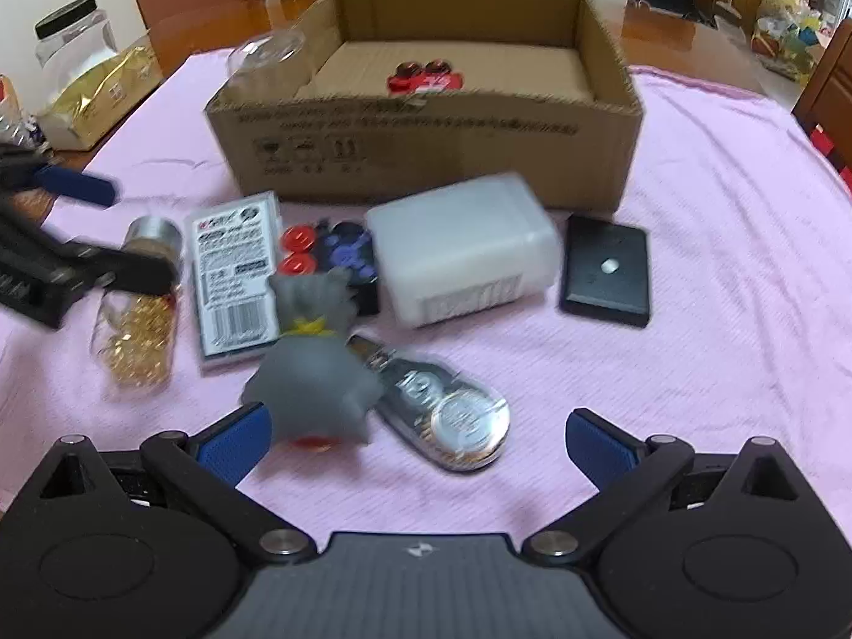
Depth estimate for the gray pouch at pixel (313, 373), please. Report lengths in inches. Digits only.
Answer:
6.9
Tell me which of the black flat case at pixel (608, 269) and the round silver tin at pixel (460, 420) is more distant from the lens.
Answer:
black flat case
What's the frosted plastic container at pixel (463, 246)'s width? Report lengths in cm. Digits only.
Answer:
8.7
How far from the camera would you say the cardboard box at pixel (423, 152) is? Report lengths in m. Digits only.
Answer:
0.246
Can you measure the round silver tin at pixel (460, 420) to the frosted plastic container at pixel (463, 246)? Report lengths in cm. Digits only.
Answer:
7.8
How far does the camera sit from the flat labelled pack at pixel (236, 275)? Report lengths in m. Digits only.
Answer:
0.226
